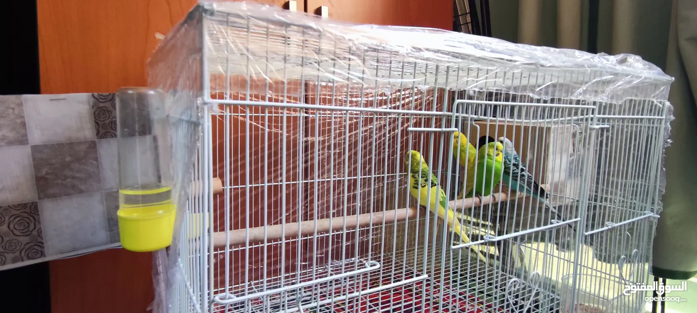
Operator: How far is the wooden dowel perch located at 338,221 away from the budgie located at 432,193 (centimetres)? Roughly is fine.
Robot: 14 cm
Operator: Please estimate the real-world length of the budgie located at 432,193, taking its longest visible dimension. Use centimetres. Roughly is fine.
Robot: 16 cm
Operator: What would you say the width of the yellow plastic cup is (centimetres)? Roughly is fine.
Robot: 6 cm
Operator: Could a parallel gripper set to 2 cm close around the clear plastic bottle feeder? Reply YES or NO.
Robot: NO
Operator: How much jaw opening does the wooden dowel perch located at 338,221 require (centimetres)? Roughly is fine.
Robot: 1 cm
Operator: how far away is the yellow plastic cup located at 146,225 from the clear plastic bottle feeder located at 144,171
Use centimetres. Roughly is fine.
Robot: 10 cm
